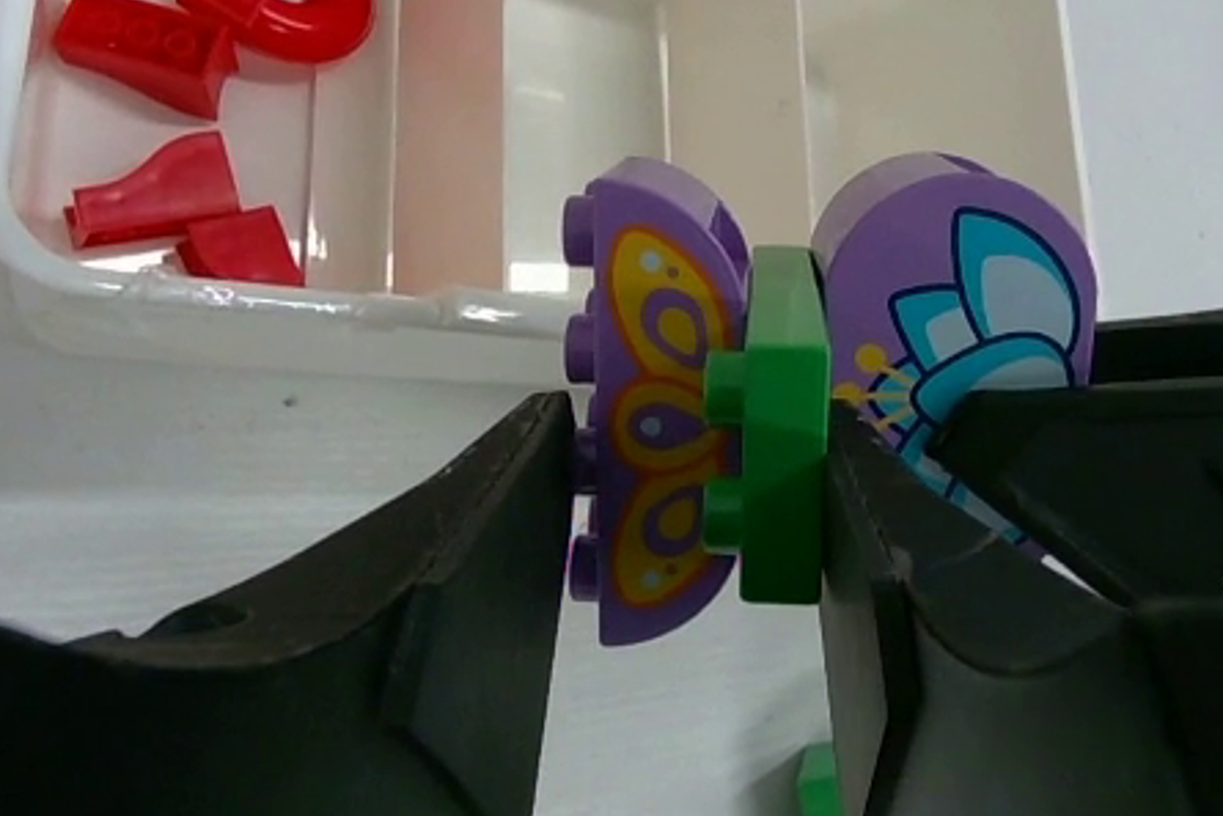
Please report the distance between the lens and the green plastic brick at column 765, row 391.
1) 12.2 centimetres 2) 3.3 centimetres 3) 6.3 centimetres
1
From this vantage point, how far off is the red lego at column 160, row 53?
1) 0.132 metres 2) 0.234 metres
2
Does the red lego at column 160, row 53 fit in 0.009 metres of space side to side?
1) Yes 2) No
2
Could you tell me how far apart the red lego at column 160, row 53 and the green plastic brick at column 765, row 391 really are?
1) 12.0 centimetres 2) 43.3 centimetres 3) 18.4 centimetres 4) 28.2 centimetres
3
